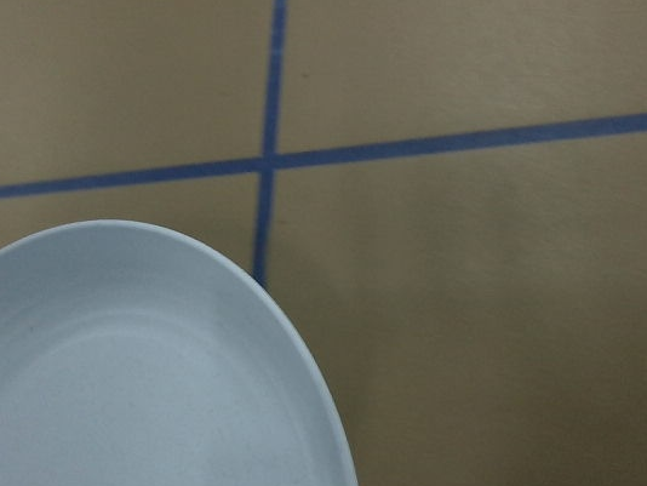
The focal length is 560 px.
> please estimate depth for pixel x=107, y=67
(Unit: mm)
Estimated at 388 millimetres.
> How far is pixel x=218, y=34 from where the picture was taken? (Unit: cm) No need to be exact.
About 37 centimetres from the camera.
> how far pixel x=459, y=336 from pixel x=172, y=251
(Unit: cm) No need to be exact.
Estimated: 14 centimetres.
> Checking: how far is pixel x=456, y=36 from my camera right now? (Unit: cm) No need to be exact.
Looks like 32 centimetres.
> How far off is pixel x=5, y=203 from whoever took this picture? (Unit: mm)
Maybe 372 millimetres.
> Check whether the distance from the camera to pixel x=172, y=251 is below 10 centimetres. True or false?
False
